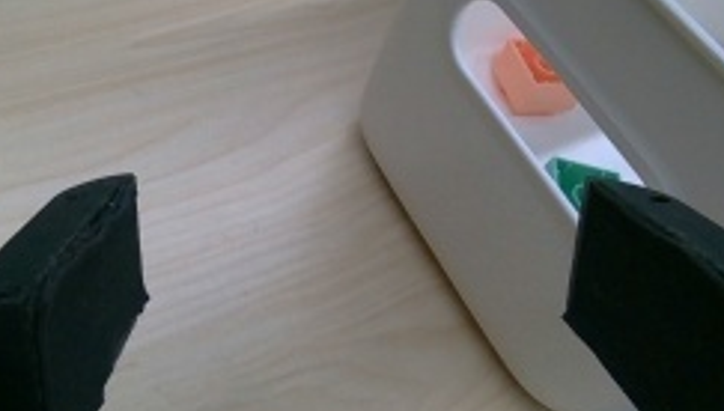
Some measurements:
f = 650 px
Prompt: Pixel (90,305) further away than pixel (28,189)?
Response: No.

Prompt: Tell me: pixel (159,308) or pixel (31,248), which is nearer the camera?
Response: pixel (31,248)

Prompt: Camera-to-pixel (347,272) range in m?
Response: 0.257

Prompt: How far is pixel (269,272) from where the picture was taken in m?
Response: 0.247

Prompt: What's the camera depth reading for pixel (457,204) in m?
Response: 0.234

